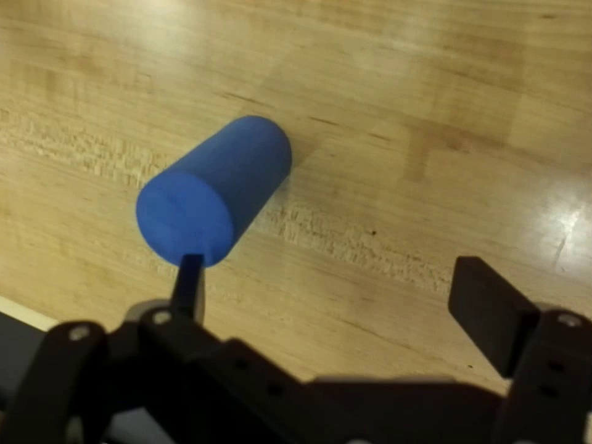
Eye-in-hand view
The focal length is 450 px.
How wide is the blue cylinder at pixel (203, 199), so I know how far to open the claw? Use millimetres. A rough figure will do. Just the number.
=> 33
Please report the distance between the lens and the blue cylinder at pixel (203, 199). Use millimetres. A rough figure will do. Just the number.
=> 146
